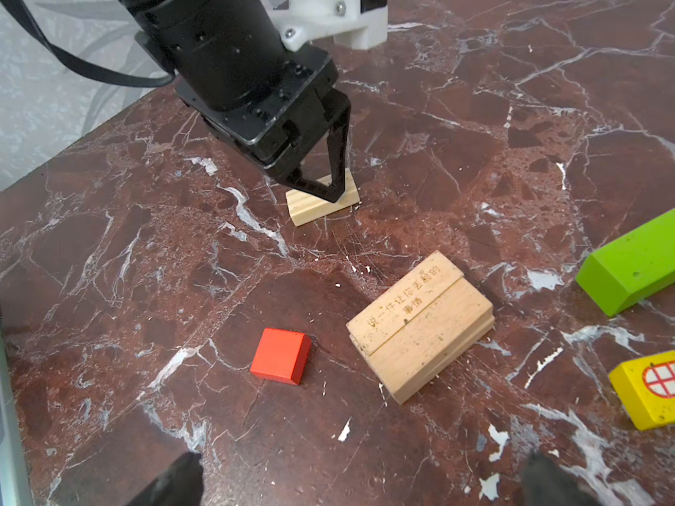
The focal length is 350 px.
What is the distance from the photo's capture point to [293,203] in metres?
0.304

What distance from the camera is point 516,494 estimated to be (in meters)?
0.167

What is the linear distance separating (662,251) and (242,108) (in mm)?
248

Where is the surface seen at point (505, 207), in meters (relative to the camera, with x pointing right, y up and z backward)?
(0.130, 0.032, -0.262)

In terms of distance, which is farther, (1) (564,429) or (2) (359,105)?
(2) (359,105)

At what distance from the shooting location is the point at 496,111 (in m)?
0.321

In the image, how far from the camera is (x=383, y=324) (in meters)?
0.207

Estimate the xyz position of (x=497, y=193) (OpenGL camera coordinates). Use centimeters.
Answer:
(12.7, 4.4, -27.2)

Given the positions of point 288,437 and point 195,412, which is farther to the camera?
point 195,412

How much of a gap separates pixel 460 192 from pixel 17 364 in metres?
0.397

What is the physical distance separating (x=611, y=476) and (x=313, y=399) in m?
0.166

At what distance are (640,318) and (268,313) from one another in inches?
9.64

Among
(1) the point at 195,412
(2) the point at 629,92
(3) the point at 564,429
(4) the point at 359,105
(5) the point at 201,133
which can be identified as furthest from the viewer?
(5) the point at 201,133

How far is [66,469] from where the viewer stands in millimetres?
244

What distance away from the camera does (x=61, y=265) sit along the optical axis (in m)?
0.365

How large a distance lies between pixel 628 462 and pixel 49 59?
0.735 meters

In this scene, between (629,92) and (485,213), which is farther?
(629,92)

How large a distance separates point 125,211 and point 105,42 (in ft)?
1.026

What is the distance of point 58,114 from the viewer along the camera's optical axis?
1.804 feet

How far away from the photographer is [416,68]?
0.390 meters

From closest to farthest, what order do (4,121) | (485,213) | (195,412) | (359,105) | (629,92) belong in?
(195,412) < (485,213) < (629,92) < (359,105) < (4,121)

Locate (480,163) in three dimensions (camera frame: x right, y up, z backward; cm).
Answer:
(12.2, 7.0, -29.2)

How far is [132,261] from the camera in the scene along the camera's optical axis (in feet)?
1.118
